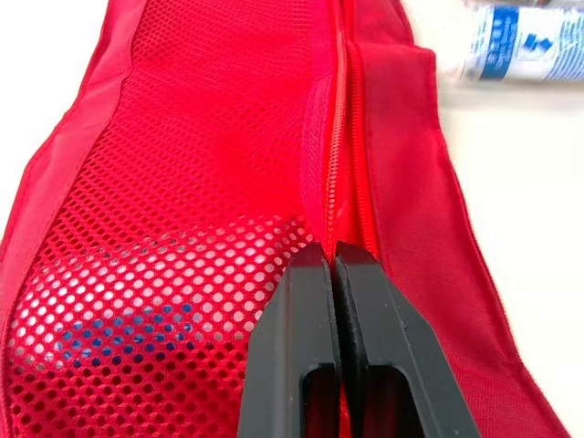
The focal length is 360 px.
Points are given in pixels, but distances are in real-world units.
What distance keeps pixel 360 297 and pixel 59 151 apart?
0.15 m

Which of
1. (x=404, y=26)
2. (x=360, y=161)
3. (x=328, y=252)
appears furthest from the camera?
(x=404, y=26)

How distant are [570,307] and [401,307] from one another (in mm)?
88

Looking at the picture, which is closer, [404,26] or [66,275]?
[66,275]

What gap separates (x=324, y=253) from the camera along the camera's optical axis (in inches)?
3.56

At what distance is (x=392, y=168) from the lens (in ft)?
0.45

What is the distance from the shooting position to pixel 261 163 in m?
0.13

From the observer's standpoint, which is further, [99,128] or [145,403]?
[99,128]

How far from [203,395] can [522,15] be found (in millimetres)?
186

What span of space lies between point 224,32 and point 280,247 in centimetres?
12.3

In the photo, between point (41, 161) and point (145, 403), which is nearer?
point (145, 403)

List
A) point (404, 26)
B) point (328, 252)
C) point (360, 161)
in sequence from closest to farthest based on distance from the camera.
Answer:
point (328, 252) < point (360, 161) < point (404, 26)

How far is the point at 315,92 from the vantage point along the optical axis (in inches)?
5.73

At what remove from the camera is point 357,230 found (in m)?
0.12

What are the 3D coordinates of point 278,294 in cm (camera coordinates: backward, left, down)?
(-7.2, 0.3, 1.5)

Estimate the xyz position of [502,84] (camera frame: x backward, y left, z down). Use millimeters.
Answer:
(-169, -100, -64)

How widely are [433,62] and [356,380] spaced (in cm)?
15.2

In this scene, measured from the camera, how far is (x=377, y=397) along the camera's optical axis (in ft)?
0.19

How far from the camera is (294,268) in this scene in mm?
78

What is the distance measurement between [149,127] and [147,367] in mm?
97

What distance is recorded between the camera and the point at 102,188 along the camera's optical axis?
0.13 metres

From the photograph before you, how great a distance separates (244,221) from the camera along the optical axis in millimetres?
116

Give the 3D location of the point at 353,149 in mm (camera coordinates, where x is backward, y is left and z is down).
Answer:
(-127, -21, -25)
